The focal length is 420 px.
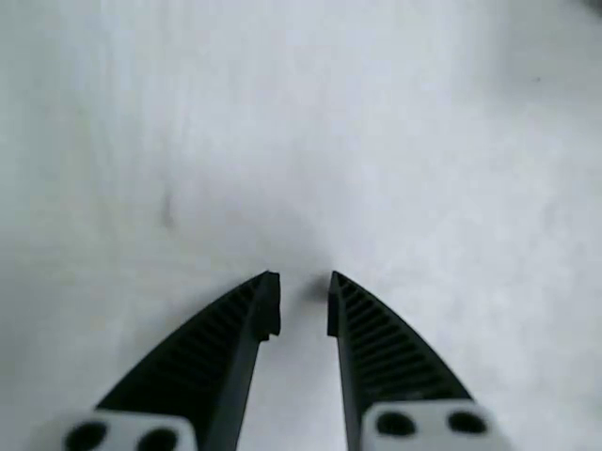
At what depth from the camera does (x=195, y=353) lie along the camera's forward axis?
99 mm

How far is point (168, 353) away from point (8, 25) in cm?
12.4

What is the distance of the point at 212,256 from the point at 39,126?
0.240 feet

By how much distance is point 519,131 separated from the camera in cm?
15.7

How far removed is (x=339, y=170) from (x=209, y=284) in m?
0.063

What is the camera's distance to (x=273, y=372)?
6.39 inches

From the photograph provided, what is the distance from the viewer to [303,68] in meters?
0.147

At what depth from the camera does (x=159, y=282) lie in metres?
0.155

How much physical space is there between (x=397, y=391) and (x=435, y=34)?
0.120 metres

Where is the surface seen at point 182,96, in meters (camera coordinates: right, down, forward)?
(-0.041, -0.044, 0.147)

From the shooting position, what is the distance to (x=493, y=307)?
167 mm

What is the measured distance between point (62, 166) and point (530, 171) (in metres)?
0.169

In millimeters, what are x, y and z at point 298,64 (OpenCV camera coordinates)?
(-1, -55, 147)

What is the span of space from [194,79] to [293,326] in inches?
3.76

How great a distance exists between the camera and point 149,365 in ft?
0.316

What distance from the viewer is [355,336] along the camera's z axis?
102mm

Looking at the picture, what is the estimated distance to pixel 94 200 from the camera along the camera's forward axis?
15.1 cm

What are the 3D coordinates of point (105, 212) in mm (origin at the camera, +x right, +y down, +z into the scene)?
(-69, -4, 151)
